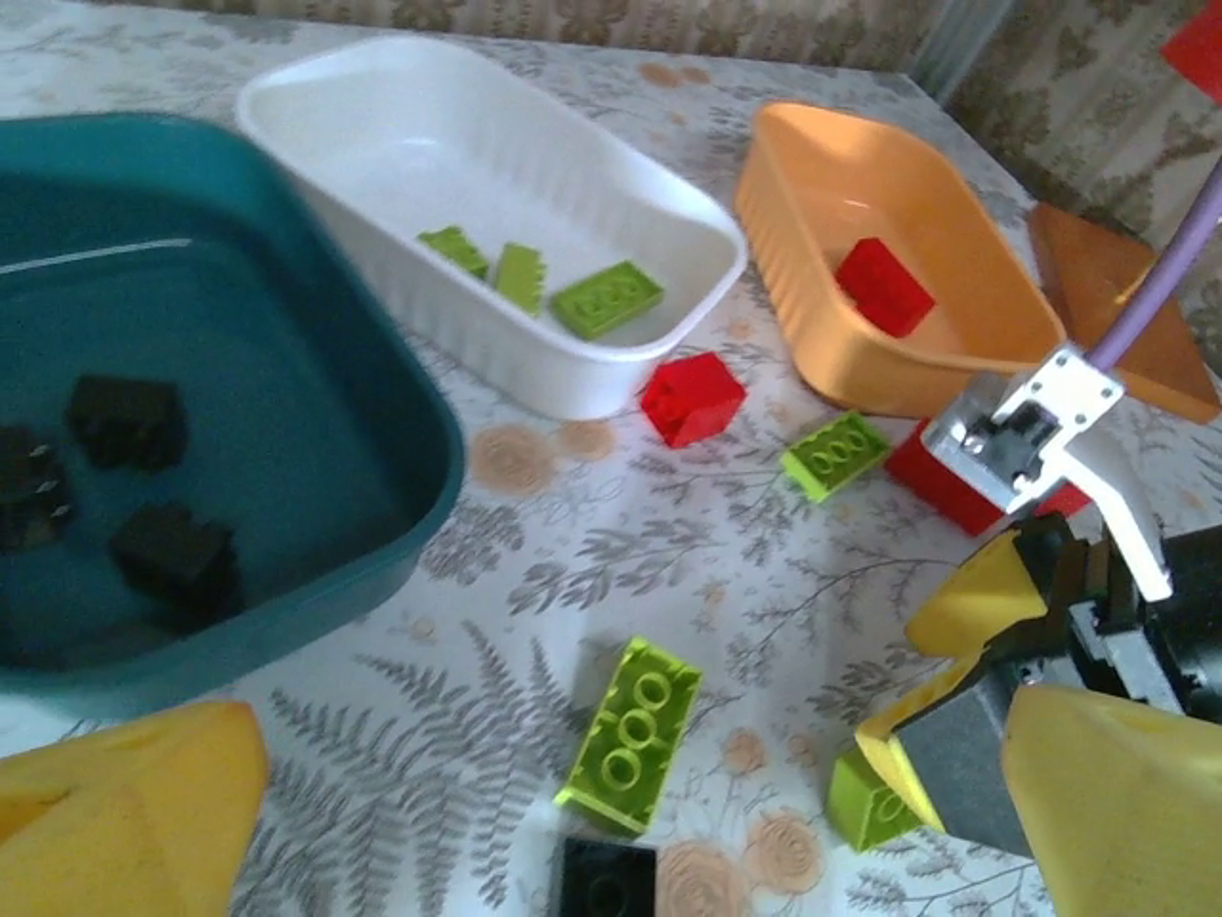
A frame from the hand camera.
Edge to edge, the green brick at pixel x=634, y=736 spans 1.2 inches.
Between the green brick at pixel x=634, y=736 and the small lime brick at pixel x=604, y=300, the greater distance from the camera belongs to the small lime brick.
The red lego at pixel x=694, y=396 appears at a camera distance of 14.4 inches.
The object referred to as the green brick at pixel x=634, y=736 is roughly 2.6 inches long.
